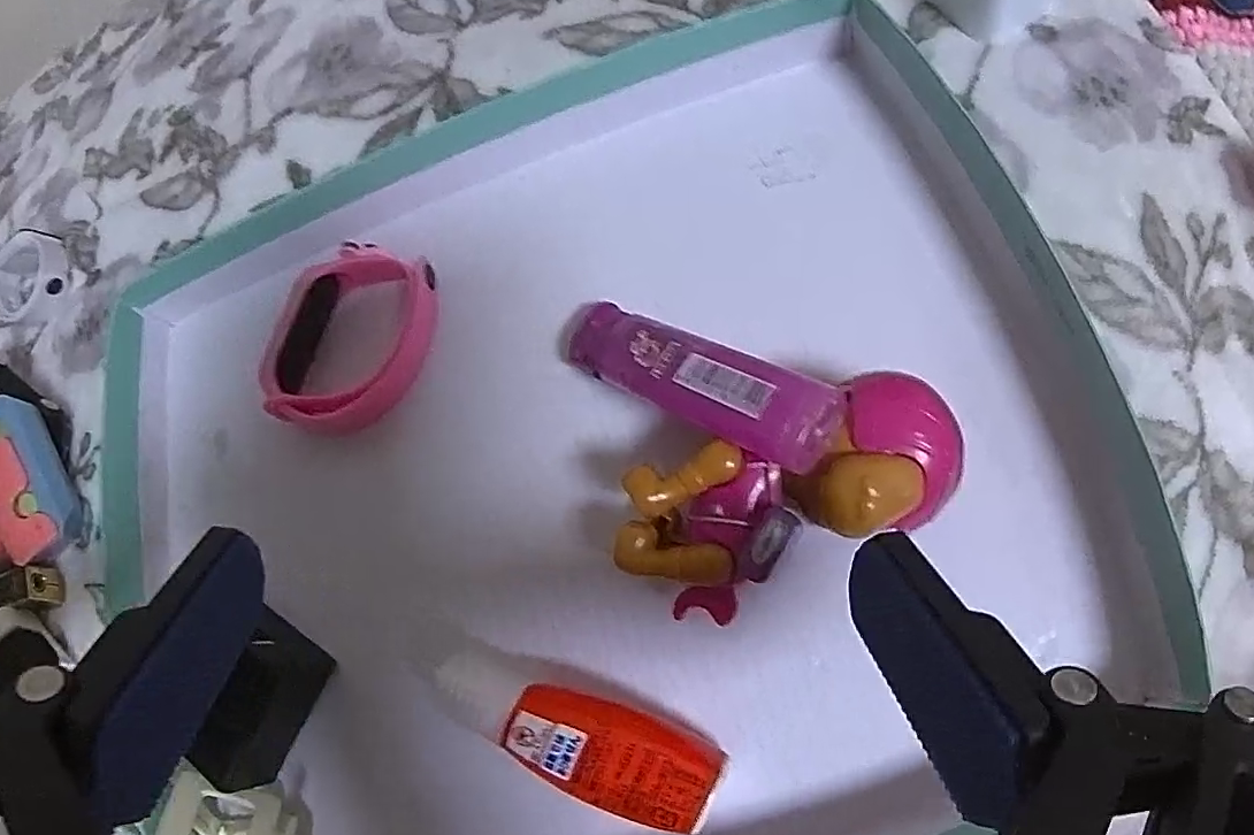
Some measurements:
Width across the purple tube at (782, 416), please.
About 19 mm

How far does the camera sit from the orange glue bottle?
About 138 mm

